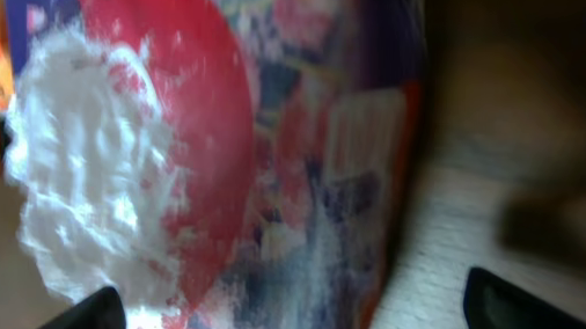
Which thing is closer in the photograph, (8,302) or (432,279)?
(432,279)

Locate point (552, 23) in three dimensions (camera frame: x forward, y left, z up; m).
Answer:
(0.085, -0.058, 0.031)

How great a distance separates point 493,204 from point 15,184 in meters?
0.30

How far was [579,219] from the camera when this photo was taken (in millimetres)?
90

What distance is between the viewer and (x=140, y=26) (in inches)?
3.03

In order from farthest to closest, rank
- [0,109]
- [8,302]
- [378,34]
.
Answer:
[8,302] > [0,109] > [378,34]

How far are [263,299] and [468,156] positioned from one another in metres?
0.06

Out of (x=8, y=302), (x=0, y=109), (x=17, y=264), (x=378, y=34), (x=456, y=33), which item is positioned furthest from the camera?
(x=8, y=302)

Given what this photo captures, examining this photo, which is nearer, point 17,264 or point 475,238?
point 475,238

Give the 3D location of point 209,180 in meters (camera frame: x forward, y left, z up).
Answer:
(0.079, 0.018, -0.003)

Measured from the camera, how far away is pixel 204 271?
3.39 inches

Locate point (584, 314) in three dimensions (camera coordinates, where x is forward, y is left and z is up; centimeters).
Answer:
(9.5, -7.3, -3.8)

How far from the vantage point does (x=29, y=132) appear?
0.10 m

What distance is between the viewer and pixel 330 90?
7.1 cm

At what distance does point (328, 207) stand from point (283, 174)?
12mm

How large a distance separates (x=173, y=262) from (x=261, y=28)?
0.06 m

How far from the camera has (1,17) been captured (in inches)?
6.40

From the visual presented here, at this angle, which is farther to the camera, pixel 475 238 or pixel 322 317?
pixel 475 238

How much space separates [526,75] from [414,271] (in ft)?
0.20

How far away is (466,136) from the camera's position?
99mm

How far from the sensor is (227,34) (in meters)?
0.07

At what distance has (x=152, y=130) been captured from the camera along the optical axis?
0.264ft
